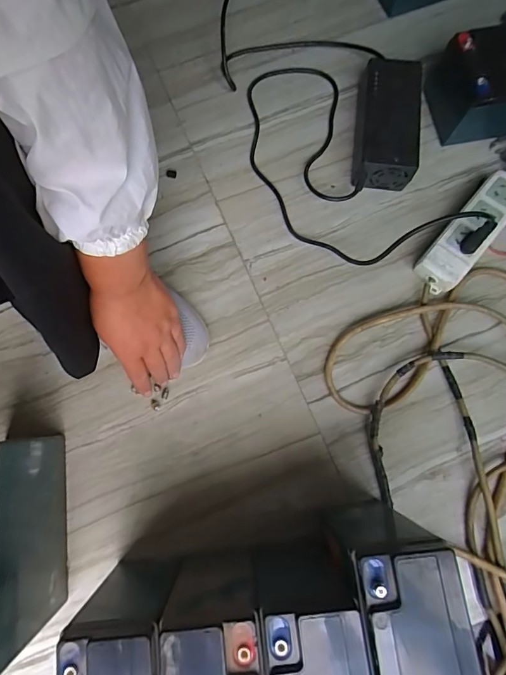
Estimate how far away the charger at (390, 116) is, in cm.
56.8
